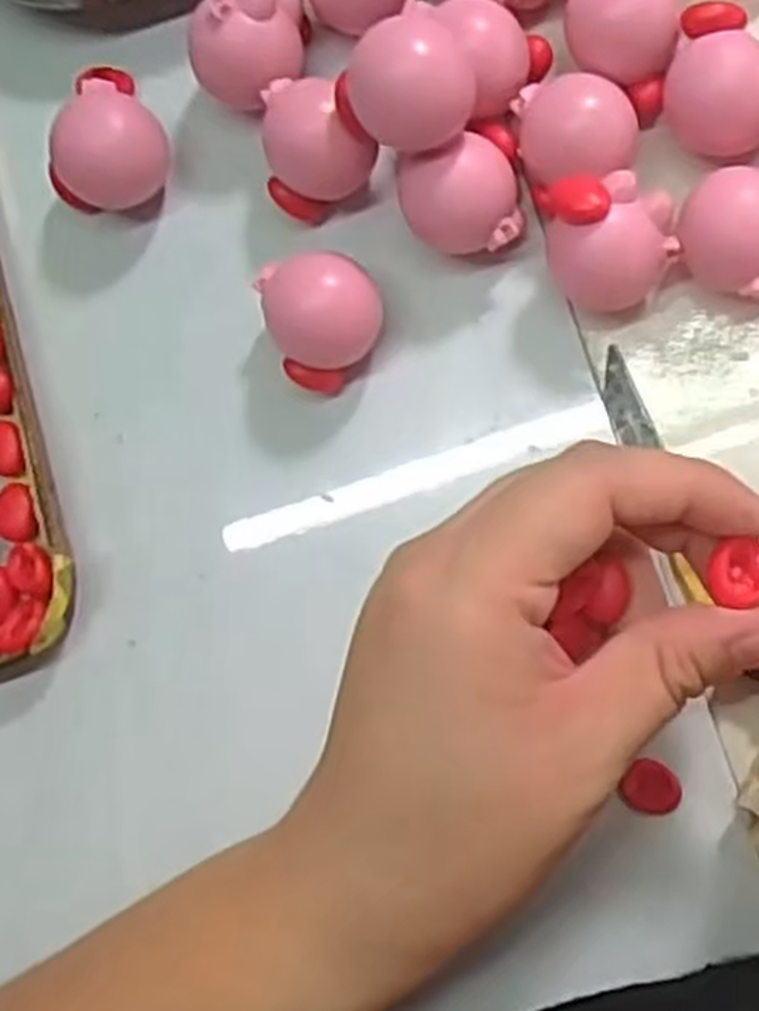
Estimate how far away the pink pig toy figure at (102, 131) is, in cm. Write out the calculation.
Edges: (109, 68), (109, 212)
Physical size ≈ 3.8 cm
Apparent size = 212 - 68 = 144 px
Focal length ≈ 1070 px
Depth = focal length · physical size / apparent size = 1070 · 3.8 / 144 = 28.2 cm
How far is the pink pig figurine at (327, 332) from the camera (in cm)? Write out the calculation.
Edges: (321, 251), (321, 395)
Physical size ≈ 3.7 cm
Apparent size = 395 - 251 = 144 px
Depth = focal length · physical size / apparent size = 1070 · 3.7 / 144 = 27.5 cm
